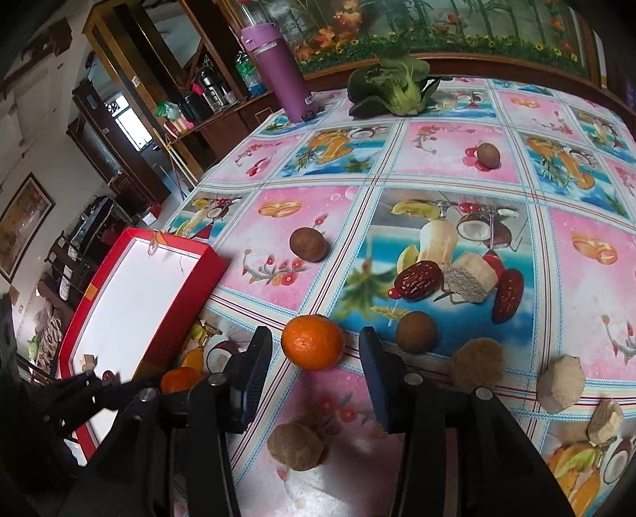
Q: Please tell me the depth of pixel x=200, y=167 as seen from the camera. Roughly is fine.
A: 182 cm
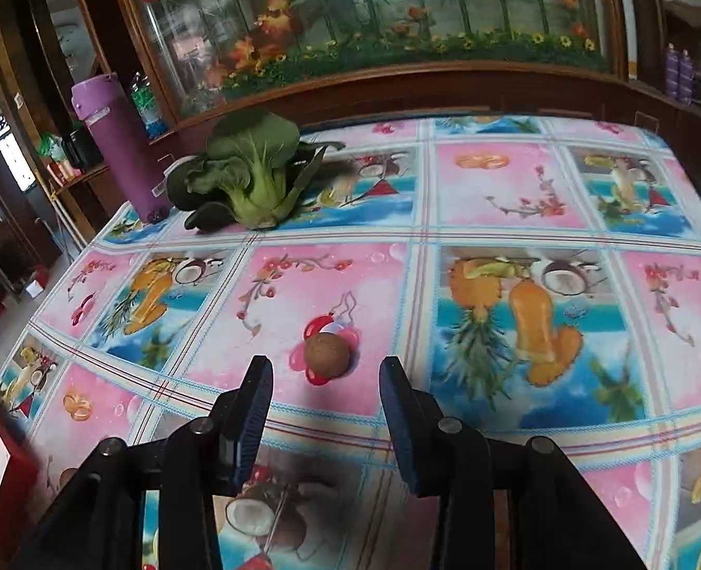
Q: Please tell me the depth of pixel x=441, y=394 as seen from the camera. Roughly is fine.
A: 14 cm
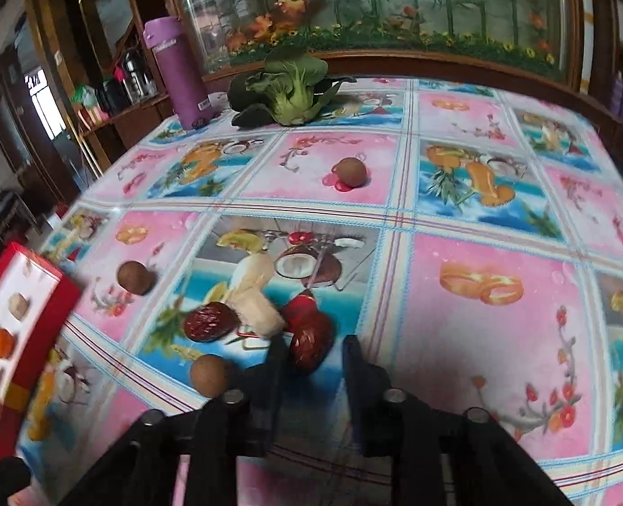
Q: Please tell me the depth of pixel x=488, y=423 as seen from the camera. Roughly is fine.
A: 6 cm
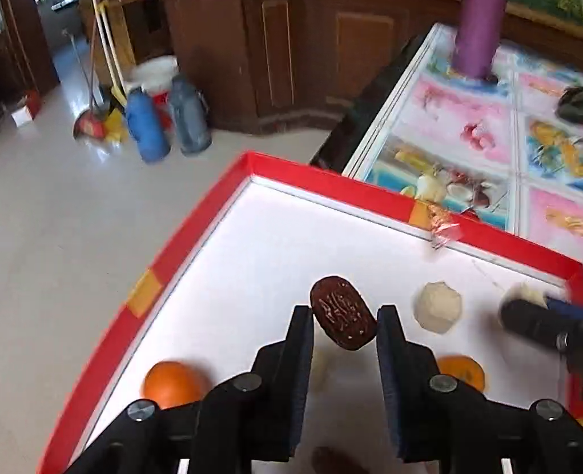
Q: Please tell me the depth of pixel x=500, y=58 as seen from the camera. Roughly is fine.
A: 46 cm
